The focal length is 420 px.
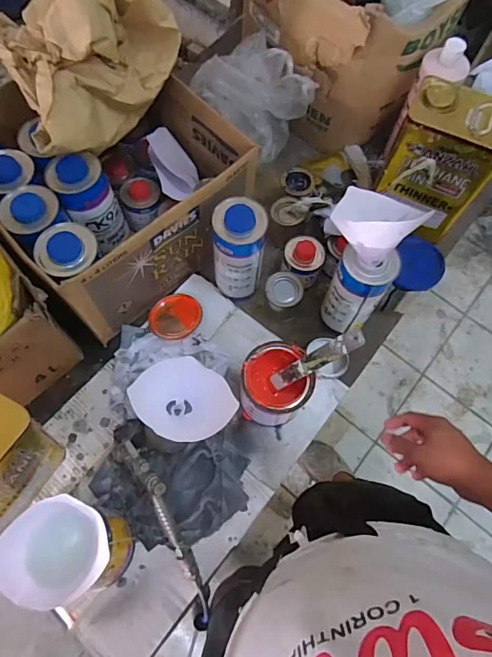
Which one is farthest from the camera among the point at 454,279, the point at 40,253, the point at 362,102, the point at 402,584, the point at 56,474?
the point at 454,279

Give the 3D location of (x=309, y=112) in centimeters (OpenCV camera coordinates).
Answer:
(13.0, -44.2, 86.1)

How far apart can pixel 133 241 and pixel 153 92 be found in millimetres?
263

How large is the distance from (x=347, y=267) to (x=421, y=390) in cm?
99.6

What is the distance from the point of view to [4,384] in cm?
60.3

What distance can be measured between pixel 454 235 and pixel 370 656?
0.79m

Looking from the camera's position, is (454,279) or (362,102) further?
(454,279)

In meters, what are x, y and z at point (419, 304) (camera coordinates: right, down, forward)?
(0.654, -0.090, 1.583)

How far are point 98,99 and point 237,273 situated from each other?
0.35 m

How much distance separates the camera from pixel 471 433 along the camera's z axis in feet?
4.60

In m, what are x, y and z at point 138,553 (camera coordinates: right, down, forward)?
(-0.158, 0.329, 0.614)

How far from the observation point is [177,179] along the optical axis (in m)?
0.74

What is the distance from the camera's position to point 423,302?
5.210ft

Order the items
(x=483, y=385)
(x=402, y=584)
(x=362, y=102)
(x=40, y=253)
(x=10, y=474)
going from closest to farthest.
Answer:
(x=402, y=584), (x=10, y=474), (x=40, y=253), (x=362, y=102), (x=483, y=385)

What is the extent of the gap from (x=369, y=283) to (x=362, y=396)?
892 millimetres

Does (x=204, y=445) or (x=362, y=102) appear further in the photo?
(x=362, y=102)

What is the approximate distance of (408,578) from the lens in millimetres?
317

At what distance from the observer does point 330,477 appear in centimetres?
127.1

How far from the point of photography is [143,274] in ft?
2.19

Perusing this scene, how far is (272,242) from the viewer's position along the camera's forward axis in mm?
832

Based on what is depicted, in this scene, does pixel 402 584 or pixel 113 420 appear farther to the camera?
pixel 113 420

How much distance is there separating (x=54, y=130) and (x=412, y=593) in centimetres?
66.5

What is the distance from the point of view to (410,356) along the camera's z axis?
1487mm
